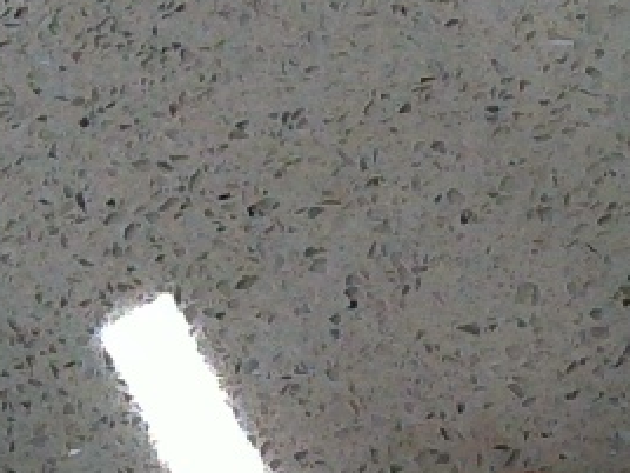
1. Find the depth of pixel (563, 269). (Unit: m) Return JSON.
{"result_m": 0.164}
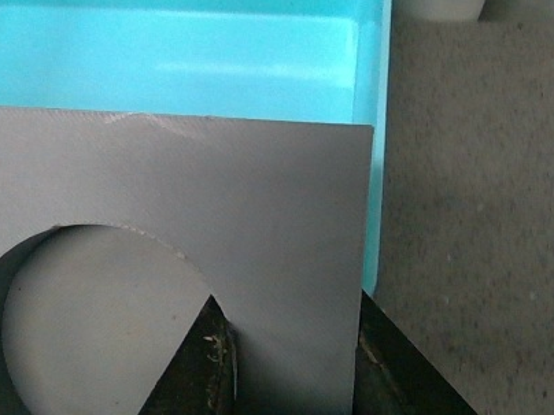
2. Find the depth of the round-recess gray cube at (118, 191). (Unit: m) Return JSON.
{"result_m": 0.087}
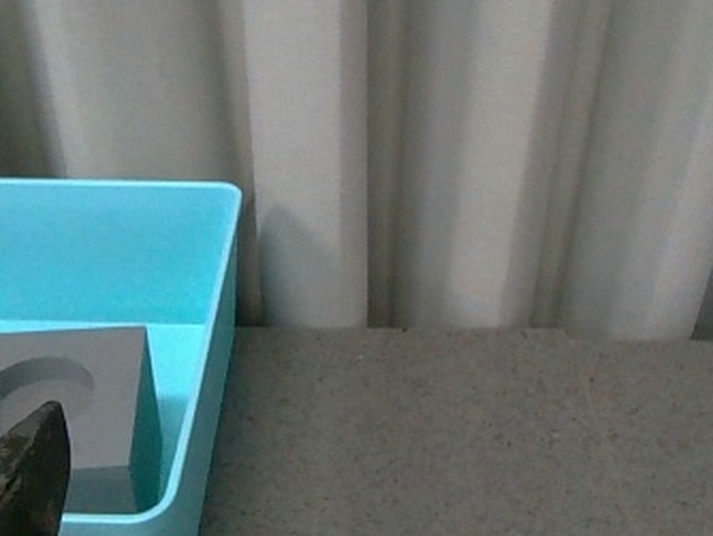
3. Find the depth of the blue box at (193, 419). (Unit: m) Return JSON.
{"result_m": 0.345}
